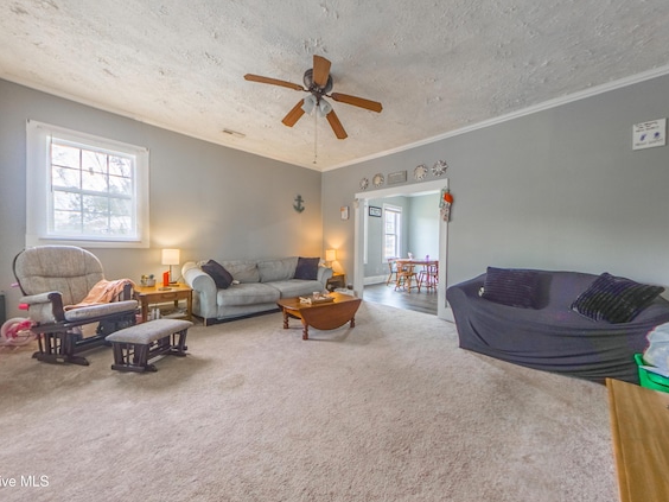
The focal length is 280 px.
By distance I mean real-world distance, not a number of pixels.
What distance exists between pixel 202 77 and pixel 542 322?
3805 millimetres

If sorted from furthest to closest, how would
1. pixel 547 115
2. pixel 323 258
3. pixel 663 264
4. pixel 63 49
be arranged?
pixel 323 258
pixel 547 115
pixel 663 264
pixel 63 49

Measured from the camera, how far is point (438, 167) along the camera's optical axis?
13.6 ft

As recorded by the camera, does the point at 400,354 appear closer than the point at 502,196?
Yes

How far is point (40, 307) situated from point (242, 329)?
181cm

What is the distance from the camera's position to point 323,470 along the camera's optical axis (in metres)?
1.29

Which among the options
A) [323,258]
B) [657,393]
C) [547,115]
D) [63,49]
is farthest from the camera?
[323,258]

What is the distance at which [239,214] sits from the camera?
4631 mm

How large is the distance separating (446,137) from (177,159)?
3.91 metres

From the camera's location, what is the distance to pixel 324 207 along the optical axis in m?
5.89

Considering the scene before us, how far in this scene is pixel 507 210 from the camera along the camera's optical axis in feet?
11.7

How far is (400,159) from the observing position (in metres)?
4.62

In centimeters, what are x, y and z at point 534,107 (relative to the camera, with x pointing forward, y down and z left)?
(329, -164, -227)

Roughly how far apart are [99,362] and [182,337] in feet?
2.19

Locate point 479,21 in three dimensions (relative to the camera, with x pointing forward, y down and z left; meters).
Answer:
(2.01, -1.62, -1.01)

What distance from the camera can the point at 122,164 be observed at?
3453 millimetres

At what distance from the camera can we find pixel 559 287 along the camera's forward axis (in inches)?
116

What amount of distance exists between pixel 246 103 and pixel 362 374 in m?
3.07

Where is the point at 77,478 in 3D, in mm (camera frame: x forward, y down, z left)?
(1146, 998, 1131)

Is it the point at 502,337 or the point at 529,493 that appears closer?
the point at 529,493

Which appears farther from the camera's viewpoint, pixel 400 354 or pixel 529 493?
pixel 400 354

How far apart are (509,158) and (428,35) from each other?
2088mm

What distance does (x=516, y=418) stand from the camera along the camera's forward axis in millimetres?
1770
